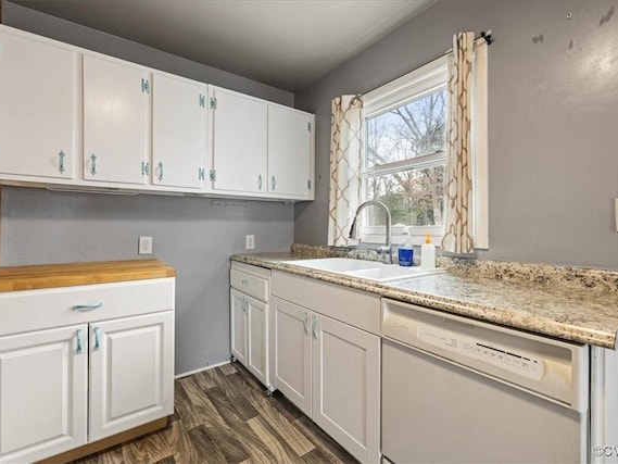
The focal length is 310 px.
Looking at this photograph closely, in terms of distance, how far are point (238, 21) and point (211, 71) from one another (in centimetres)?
66

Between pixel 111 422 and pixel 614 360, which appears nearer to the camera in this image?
pixel 614 360

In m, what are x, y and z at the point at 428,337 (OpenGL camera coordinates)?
(0.40, -0.36, -1.03)

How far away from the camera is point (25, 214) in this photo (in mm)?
1763

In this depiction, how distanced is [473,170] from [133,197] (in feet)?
6.82

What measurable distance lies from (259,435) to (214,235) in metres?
1.40

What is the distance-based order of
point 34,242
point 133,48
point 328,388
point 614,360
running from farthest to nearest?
point 133,48
point 34,242
point 328,388
point 614,360

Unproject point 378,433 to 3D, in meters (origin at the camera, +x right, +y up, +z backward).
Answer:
(0.28, -0.81, -1.23)

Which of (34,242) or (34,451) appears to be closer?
(34,451)

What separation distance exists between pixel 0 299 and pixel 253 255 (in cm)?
139

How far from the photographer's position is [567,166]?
3.89ft

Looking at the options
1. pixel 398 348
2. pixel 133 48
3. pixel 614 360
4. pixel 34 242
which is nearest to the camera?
pixel 614 360

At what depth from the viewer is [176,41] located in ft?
6.83

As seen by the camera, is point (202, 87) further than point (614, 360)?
Yes

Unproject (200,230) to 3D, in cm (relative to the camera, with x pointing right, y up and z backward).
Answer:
(-83, 1, -235)

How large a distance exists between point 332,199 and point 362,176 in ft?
0.88

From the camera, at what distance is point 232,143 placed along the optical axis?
216cm

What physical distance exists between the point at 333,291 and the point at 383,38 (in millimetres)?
1668

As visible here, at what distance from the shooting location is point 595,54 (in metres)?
1.11

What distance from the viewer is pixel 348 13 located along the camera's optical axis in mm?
1767

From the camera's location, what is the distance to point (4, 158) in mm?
1470

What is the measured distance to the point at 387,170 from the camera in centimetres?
206

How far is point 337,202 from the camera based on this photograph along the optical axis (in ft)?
7.25
